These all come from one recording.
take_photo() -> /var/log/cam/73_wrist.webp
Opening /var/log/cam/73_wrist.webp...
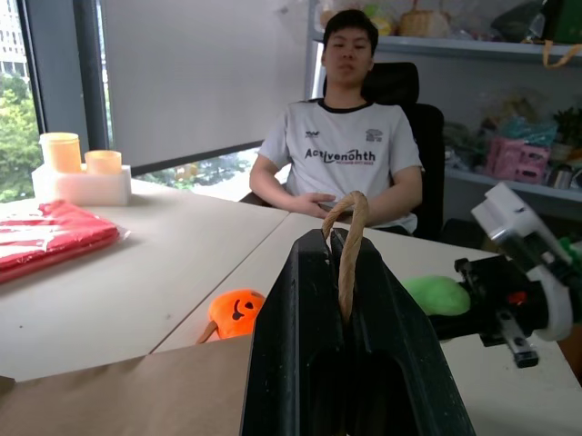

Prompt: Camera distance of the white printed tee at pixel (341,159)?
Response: approx. 1047 mm

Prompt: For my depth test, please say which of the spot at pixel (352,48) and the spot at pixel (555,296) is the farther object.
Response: the spot at pixel (352,48)

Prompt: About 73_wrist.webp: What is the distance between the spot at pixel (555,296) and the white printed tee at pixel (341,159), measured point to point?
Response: approx. 853 mm

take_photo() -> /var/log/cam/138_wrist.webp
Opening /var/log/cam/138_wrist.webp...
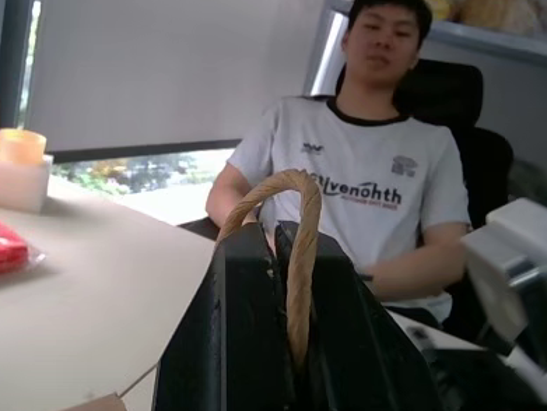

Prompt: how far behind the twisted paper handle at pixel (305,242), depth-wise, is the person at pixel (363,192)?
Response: approx. 1016 mm

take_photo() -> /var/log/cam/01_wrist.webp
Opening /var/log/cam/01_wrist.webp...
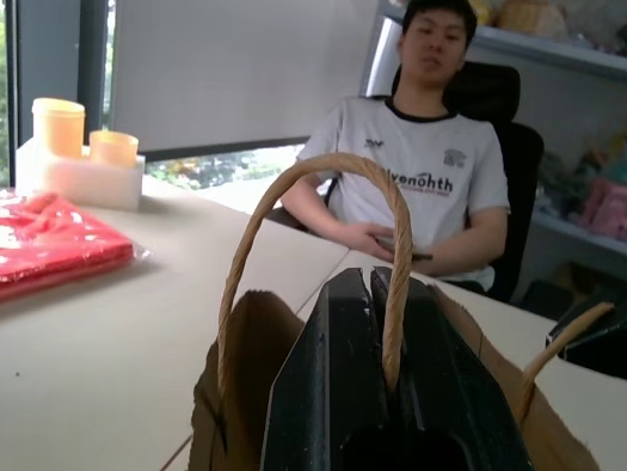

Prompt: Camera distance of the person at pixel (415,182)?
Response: approx. 1049 mm

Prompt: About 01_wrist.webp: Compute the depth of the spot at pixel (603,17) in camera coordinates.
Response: approx. 1382 mm

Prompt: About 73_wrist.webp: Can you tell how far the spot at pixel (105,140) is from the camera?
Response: approx. 931 mm

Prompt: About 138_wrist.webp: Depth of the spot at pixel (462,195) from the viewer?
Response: approx. 1096 mm

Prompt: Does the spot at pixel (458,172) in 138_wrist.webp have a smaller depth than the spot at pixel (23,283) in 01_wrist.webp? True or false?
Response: false

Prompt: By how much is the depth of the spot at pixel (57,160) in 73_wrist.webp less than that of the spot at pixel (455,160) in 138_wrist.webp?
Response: 513 mm

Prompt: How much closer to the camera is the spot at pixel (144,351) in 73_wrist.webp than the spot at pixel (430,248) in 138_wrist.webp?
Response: 714 mm

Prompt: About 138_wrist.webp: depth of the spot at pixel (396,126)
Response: approx. 1126 mm

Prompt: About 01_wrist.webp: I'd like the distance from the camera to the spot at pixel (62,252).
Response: approx. 442 mm

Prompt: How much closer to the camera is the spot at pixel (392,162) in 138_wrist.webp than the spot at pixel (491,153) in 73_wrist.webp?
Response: 217 mm

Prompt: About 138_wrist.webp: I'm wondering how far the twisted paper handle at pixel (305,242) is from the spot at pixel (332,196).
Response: approx. 1029 mm

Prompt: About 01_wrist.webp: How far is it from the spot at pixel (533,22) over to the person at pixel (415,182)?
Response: approx. 684 mm

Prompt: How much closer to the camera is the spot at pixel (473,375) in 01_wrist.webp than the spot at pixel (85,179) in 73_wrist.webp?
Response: 551 mm

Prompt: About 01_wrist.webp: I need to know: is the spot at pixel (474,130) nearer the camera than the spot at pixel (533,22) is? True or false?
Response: true

